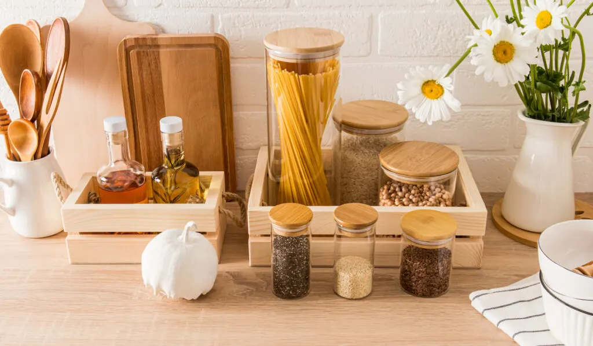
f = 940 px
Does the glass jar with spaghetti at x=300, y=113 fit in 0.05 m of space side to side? No
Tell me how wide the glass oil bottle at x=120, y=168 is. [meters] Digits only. 0.07
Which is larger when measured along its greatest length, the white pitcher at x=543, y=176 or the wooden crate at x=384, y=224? wooden crate
